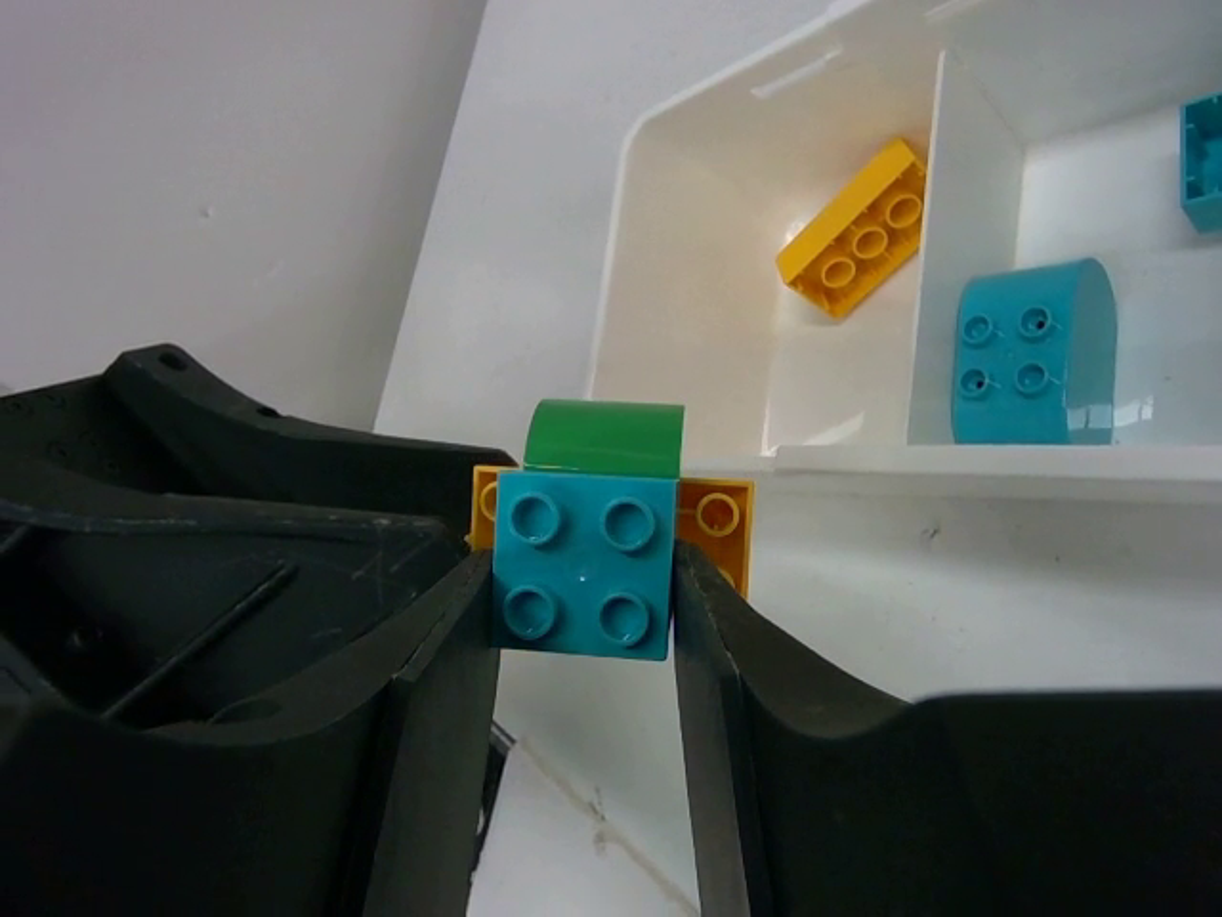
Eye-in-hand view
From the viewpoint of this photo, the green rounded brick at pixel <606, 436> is 152 mm away.
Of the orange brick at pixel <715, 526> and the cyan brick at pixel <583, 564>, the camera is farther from the orange brick.
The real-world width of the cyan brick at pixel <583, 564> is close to 30 mm.
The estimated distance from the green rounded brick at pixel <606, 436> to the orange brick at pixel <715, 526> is 30 mm.
